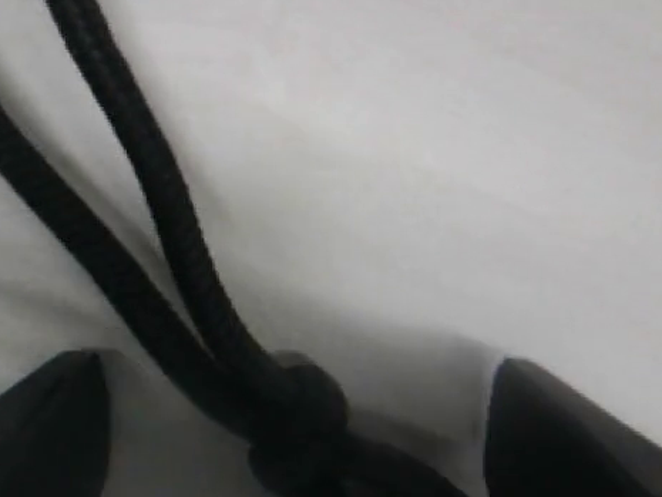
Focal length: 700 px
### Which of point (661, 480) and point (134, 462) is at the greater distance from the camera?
point (134, 462)

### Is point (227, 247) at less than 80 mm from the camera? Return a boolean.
false

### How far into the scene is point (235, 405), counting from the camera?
117 mm

